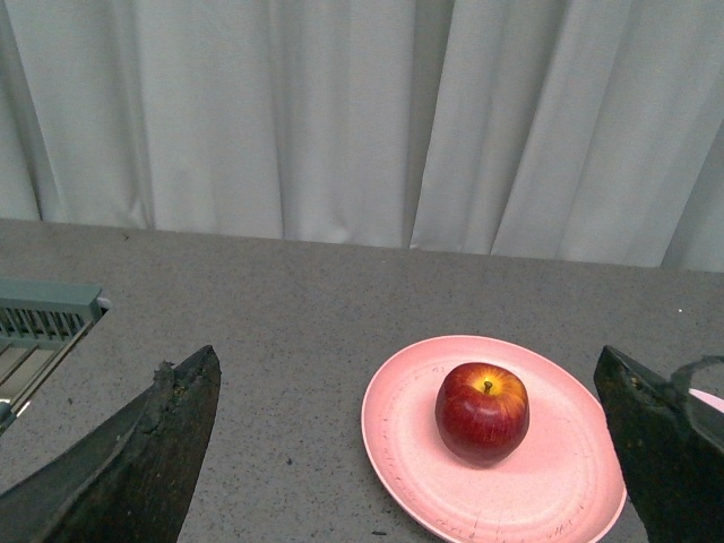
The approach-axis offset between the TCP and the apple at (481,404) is 0.180 metres.
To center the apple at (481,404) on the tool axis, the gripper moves 0.085 metres to the right and 0.198 metres down.
